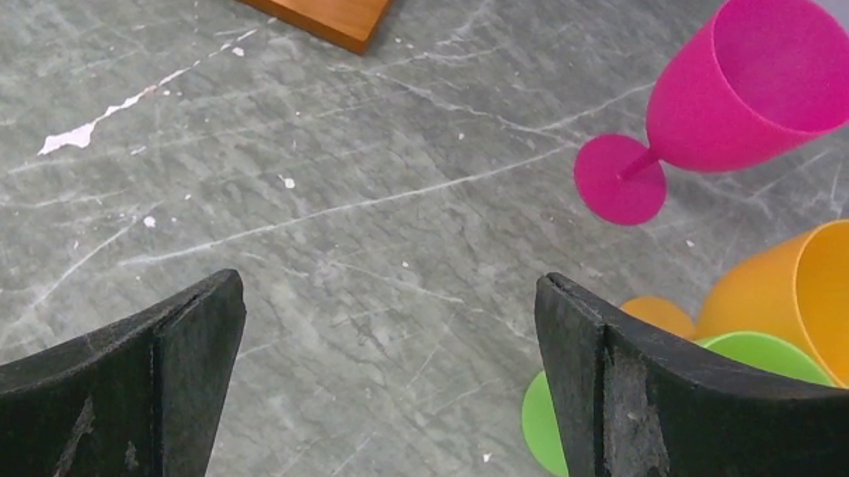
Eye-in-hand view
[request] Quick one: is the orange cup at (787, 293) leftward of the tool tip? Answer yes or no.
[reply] No.
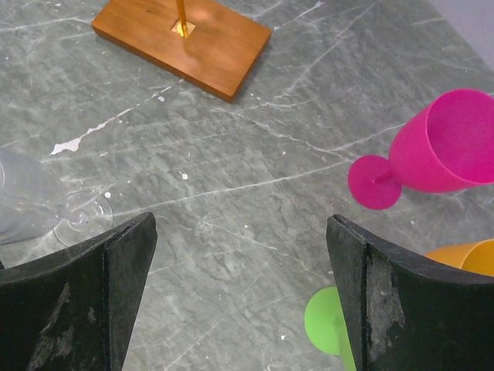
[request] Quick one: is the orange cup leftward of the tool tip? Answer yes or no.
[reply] No.
